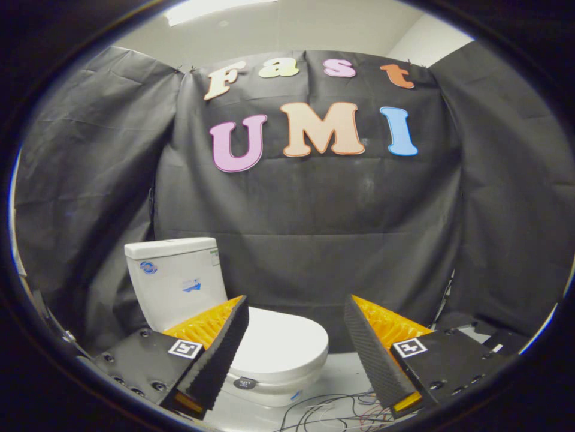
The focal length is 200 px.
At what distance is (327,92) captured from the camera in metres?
0.73

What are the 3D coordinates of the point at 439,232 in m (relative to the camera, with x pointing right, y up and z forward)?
(0.700, -0.080, 0.705)

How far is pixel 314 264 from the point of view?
807 millimetres

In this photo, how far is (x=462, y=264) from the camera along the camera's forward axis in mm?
671

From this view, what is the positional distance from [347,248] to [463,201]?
67.9cm

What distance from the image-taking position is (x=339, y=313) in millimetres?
784

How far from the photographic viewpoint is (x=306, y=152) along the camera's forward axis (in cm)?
76.2

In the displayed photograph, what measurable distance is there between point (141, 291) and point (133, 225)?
1.708 ft

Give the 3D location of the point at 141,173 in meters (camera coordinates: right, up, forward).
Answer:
(-0.736, 0.252, 0.758)

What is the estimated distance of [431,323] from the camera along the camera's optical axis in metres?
0.71

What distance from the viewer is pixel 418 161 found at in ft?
2.30

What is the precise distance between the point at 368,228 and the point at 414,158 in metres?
0.42

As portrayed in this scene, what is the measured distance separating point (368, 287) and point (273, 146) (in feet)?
2.69

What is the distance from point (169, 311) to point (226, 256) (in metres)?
0.42

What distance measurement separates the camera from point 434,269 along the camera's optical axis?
2.337ft

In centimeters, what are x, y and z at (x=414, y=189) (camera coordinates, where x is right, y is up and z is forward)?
(54.6, 14.0, 72.0)

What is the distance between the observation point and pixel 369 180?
29.38 inches

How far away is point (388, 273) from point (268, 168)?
2.440ft

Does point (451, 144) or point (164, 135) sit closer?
point (451, 144)
